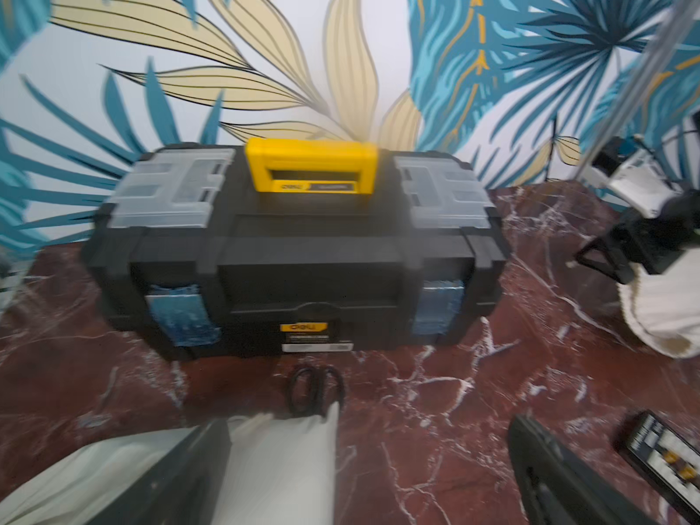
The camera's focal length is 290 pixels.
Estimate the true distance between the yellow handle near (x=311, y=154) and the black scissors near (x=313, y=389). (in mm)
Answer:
Approximately 252 millimeters.
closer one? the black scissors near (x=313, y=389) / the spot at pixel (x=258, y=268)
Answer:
The spot at pixel (x=258, y=268).
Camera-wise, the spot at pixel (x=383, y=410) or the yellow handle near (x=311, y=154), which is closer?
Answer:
The yellow handle near (x=311, y=154).
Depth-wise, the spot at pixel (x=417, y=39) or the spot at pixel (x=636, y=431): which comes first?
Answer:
The spot at pixel (x=636, y=431).
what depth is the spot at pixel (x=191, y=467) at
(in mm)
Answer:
Approximately 79 millimeters.
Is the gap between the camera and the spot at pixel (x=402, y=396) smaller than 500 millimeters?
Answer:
Yes.
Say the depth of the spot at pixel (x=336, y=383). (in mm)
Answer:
Approximately 366 millimeters.
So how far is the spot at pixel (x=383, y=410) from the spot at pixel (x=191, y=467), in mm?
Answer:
Approximately 304 millimeters.
